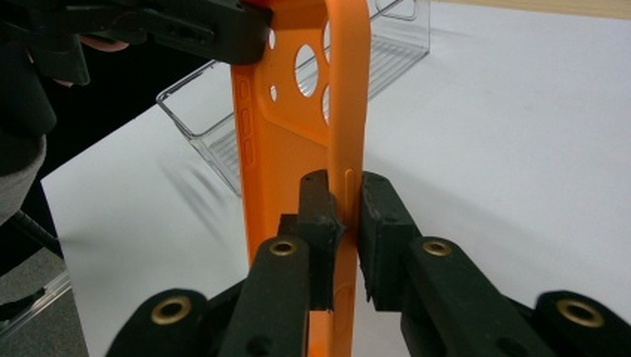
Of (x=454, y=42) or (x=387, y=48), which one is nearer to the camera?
(x=454, y=42)

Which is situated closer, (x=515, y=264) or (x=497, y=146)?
(x=515, y=264)

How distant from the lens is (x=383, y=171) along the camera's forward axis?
10.02 inches

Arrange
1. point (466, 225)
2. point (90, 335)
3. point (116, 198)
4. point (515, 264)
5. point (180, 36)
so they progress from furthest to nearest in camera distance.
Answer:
point (116, 198) > point (90, 335) > point (466, 225) > point (515, 264) > point (180, 36)

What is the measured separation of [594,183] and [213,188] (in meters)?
0.28

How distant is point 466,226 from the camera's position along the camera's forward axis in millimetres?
207

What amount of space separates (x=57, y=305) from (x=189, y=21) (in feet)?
4.89

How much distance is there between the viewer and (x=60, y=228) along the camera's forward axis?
31.5cm

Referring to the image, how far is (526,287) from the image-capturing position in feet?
0.58

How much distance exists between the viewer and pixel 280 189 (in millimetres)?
178

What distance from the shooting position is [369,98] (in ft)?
1.03

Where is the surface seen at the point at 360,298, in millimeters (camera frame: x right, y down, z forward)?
(28, 73, 196)

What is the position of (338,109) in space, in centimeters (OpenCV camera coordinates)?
(0.6, -1.8, 8.6)

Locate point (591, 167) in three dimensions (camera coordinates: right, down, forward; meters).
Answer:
(0.182, -0.008, 0.210)

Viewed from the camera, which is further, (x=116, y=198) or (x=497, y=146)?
(x=116, y=198)

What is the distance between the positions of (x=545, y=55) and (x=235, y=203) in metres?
0.31

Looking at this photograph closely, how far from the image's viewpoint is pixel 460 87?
0.29m

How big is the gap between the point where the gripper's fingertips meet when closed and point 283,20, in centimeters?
8.9

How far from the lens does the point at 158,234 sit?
0.900 feet

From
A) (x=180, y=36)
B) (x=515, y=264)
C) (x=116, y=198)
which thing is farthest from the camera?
(x=116, y=198)

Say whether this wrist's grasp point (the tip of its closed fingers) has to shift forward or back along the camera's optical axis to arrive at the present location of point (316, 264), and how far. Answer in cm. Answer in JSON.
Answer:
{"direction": "back", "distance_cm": 3.4}

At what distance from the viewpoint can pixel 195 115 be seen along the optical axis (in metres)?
0.38

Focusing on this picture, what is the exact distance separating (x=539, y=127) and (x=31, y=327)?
160.3cm

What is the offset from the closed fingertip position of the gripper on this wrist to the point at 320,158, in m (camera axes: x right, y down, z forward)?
(-0.006, -0.017, 0.025)

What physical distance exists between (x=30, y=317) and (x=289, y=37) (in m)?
1.58

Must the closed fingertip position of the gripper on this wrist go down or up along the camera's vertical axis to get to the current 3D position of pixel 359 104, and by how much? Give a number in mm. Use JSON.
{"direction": "up", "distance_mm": 28}
